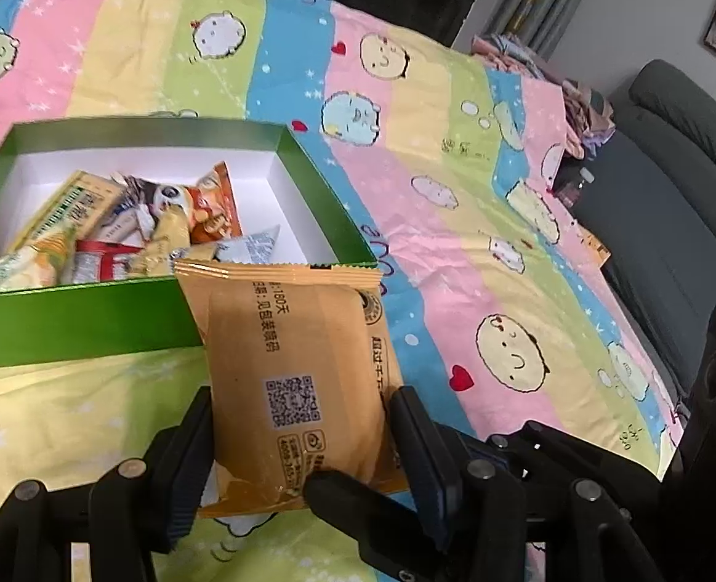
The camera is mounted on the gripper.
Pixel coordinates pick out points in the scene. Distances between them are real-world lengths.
Work out how far the spot at pixel (x=353, y=533) is from the spot at pixel (x=26, y=279).
Roughly 21.0 centimetres

Work out how far the bed sheet near (x=4, y=453) is from the camera's viewpoint.
Roughly 12.4 centimetres

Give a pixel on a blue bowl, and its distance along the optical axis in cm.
Not found

